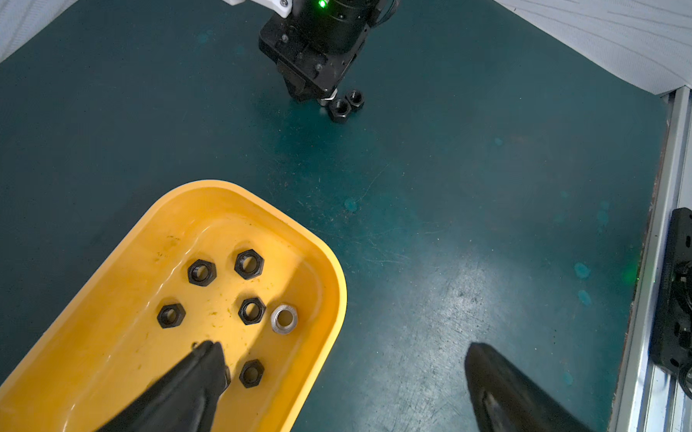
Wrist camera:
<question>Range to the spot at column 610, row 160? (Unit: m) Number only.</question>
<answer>0.343</answer>
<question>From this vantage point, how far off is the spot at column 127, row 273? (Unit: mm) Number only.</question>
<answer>197</answer>
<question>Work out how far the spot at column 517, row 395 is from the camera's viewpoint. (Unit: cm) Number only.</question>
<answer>7.2</answer>
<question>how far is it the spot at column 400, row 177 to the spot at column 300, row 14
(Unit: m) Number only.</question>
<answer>0.173</answer>
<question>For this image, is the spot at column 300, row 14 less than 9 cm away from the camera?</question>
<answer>no</answer>
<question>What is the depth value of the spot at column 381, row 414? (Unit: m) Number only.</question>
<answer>0.240</answer>
